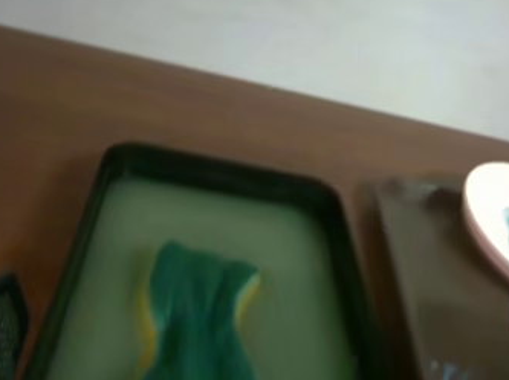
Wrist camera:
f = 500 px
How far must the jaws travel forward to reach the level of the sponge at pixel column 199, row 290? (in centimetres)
15.9
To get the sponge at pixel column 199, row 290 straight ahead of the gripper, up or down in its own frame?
down
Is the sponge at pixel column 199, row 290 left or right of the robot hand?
left
